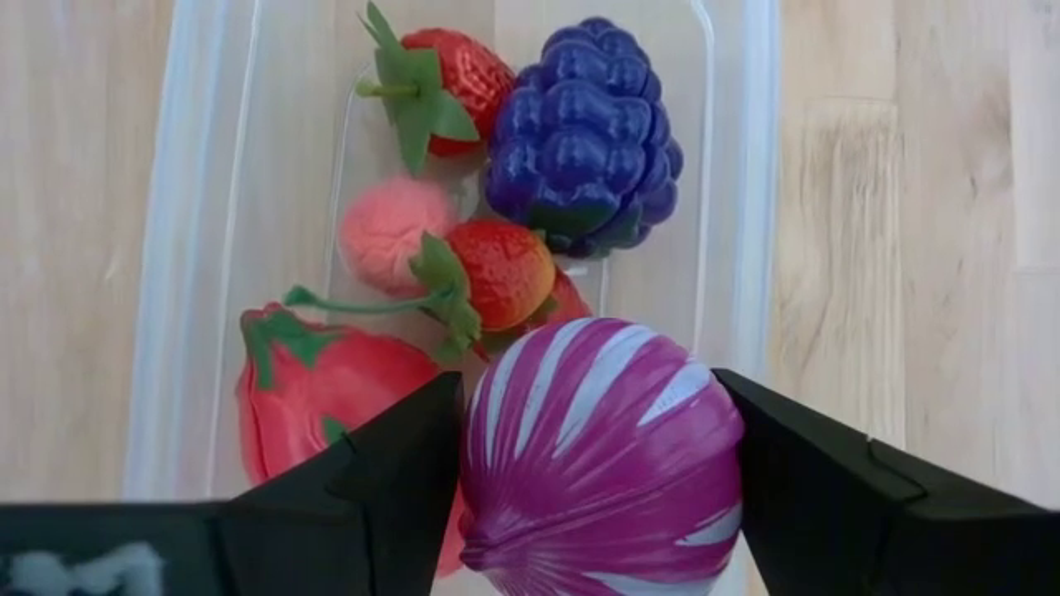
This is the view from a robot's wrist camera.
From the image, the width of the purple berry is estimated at 4.7 cm.
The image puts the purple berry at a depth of 11.6 cm.
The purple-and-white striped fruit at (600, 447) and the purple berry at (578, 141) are 6.8 cm apart.
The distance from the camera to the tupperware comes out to 14.5 cm.
